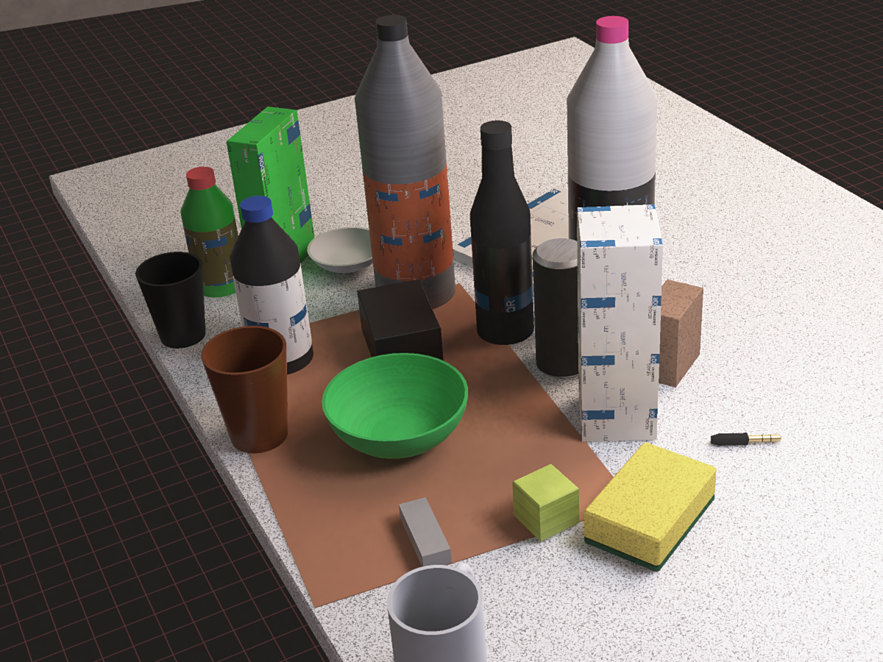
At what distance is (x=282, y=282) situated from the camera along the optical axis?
1.270 meters

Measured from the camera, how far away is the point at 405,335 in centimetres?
128.5

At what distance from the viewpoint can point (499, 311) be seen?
1.322m

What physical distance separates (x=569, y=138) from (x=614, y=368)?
0.260 m

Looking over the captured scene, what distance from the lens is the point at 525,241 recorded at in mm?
1289

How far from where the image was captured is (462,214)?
158.3cm

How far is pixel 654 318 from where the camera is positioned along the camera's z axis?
44.33 inches

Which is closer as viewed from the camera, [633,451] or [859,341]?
[633,451]

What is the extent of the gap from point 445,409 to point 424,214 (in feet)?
0.732

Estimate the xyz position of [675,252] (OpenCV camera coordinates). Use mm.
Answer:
(264, -89, 1476)

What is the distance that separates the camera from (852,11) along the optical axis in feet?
12.621

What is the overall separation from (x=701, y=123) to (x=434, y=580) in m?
1.002

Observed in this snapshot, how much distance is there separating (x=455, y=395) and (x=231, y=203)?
37.3 centimetres

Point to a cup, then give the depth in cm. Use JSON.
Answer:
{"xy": [176, 299], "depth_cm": 133.9}

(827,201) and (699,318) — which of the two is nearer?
(699,318)

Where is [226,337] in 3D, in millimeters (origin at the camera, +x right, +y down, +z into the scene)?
(-201, 6, 1218)

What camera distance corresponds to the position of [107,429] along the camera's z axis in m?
2.391

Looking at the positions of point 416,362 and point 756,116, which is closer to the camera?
point 416,362
